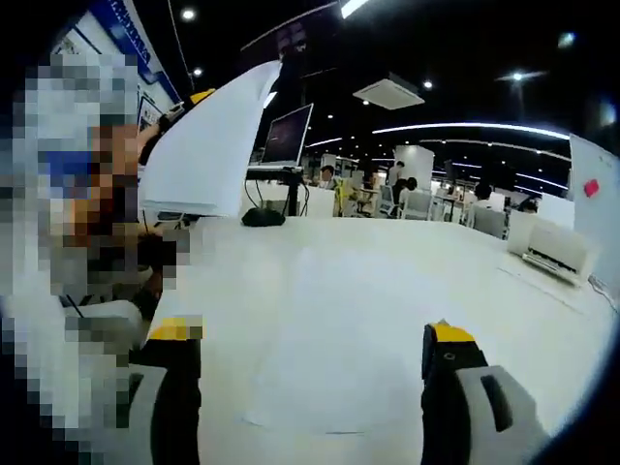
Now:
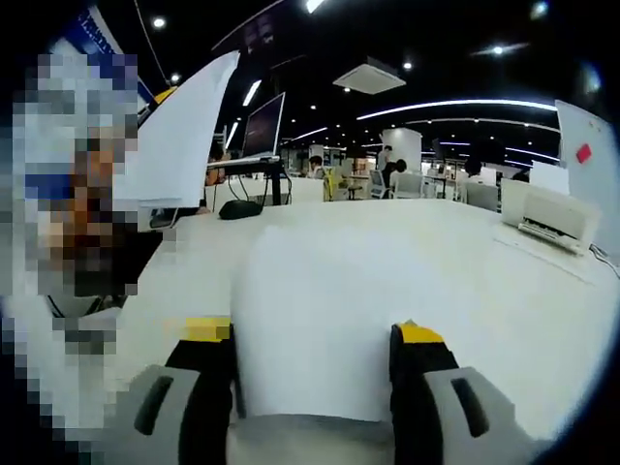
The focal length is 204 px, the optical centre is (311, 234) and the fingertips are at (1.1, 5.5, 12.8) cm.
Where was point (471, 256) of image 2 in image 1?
[480, 285]
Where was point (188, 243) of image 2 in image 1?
[214, 247]
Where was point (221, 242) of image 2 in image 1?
[249, 251]
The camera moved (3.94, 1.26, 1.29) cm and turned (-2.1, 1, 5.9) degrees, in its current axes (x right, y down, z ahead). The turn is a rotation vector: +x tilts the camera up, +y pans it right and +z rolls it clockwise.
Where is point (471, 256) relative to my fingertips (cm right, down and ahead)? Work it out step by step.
Same point in image 1: (480, 285)
Lens distortion: too large to triangulate
Estimated depth ≈ 23.0 cm
Right of the camera ≈ 23.4 cm
Down from the camera ≈ 3.1 cm
From the fingertips = (right, down, depth) − fingertips = (23.4, 3.1, 23.0) − (1.1, 5.5, 12.8) = (22.3, -2.4, 10.2) cm
Between the fingers? no
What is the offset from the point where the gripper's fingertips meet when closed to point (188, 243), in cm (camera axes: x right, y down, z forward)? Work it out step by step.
Same point in image 1: (214, 247)
Lens distortion: too large to triangulate
Estimated depth ≈ 28.6 cm
Right of the camera ≈ -19.8 cm
Down from the camera ≈ 1.4 cm
From the fingertips = (right, down, depth) − fingertips = (-19.8, 1.4, 28.6) − (1.1, 5.5, 12.8) = (-20.9, -4.1, 15.8) cm
Between the fingers? no
